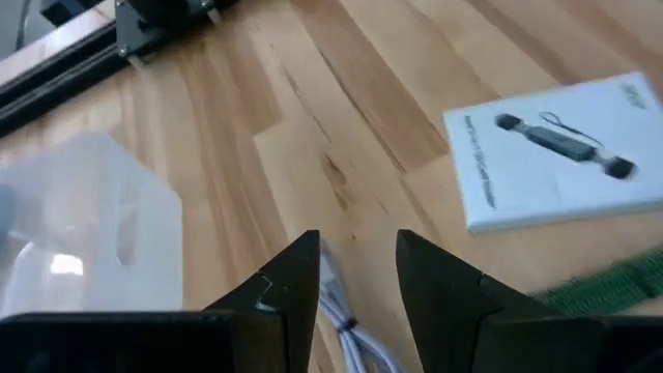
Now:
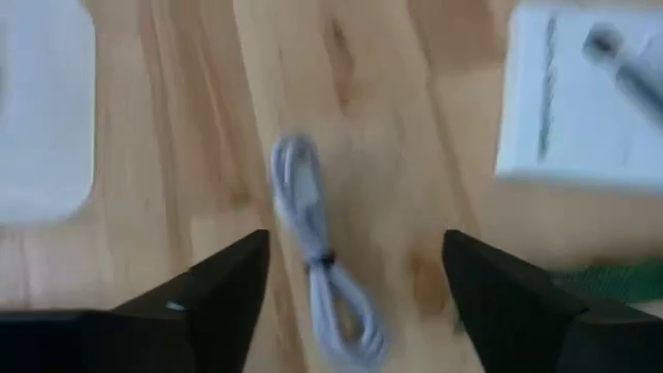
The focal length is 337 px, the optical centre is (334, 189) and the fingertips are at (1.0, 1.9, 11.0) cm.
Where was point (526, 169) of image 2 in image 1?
[486, 219]
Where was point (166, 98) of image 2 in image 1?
[226, 234]
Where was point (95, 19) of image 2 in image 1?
[182, 196]
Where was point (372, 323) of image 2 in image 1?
[395, 368]
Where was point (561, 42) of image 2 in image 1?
[479, 130]
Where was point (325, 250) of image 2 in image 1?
[348, 318]
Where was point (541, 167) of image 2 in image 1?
[496, 215]
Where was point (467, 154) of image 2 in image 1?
[443, 222]
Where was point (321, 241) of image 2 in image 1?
[344, 312]
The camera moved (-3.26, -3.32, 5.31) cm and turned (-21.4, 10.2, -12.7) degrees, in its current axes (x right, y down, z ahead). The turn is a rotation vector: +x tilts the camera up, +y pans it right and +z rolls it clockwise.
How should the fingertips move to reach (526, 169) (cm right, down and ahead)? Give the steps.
Same point in image 1: (486, 219)
Lens distortion: small
Without the rotation = (486, 219) rotated by (21.4, -10.2, 12.7) degrees = (425, 119)
Disparity in x = 425 - 526 = -101 px
Pixels from centre = 425 - 334 = 91 px
Depth = (focal length × move right - pixels from centre × move ahead) / disparity = (337 × (-3.26) - 91 × 5.31) / (-101) = (-1098.62 - 483.21) / (-101) = -1581.83 / (-101) = 15.7 cm
Right of the camera = (x - centre x) × depth / focal length = (526 - 334) × 15.7 / 337 = 8.9 cm
Down from the camera = (y - centre y) × depth / focal length = (169 - 189) × 15.7 / 337 = -0.9 cm
Offset = (right, down, depth) - fingertips = (8.9, -0.9, 15.7) - (1.0, 1.9, 11.0) = (7.9, -2.8, 4.7) cm
Would the fingertips close on that exact spot? no
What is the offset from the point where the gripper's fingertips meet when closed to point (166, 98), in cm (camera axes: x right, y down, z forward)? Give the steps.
Same point in image 1: (226, 234)
Lens distortion: small
Without the rotation = (226, 234) rotated by (21.4, -10.2, 12.7) degrees = (156, 70)
Disparity in y = 70 - 98 = -28 px
Pixels from centre = 70 - 189 = -119 px
Depth = (focal length × move down - pixels from centre × move ahead) / disparity = (337 × (-3.32) - (-119) × 5.31) / (-28) = (-1118.84 - (-631.89)) / (-28) = -486.95 / (-28) = 17.4 cm
Right of the camera = (x - centre x) × depth / focal length = (166 - 334) × 17.4 / 337 = -8.7 cm
Down from the camera = (y - centre y) × depth / focal length = (98 - 189) × 17.4 / 337 = -4.7 cm
Offset = (right, down, depth) - fingertips = (-8.7, -4.7, 17.4) - (1.0, 1.9, 11.0) = (-9.7, -6.6, 6.4) cm
Would the fingertips close on that exact spot? no
